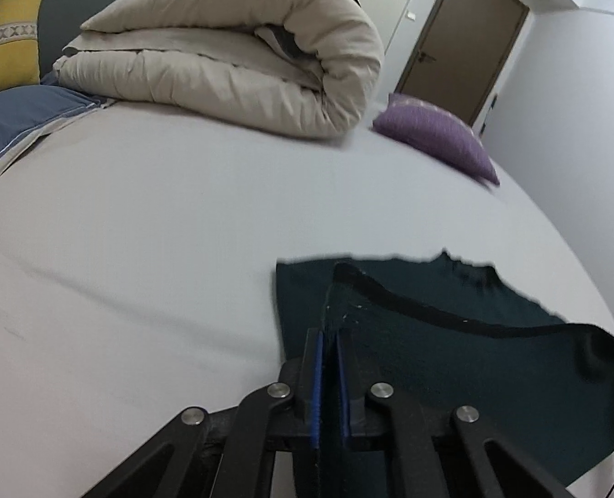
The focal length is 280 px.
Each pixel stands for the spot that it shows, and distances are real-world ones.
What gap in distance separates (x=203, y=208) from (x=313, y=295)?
0.169m

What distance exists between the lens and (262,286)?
25.7cm

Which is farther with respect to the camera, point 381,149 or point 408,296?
point 381,149

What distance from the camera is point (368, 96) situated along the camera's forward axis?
0.468 meters

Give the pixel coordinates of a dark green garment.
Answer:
[463,358]

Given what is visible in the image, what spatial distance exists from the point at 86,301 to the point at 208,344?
122mm

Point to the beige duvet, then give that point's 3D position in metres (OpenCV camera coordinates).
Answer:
(234, 51), at (-0.164, -0.431, 0.484)

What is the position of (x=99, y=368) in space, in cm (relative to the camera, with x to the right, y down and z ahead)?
(-15.9, 8.7, 15.4)

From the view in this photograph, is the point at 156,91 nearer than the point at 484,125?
Yes

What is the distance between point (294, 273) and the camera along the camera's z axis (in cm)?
26.9

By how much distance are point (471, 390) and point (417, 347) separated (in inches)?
2.94

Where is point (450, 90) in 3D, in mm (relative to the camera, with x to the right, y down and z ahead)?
(1364, -1570, 2140)

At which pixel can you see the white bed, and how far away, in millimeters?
[143, 229], 265 millimeters

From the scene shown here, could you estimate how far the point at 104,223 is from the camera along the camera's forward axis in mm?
255

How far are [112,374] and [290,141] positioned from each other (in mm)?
485

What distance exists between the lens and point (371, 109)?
97.7 cm

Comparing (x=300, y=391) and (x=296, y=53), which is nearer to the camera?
(x=300, y=391)

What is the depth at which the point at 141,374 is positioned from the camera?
6.50 inches

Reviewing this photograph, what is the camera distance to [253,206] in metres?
0.342

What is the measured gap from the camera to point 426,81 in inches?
84.28
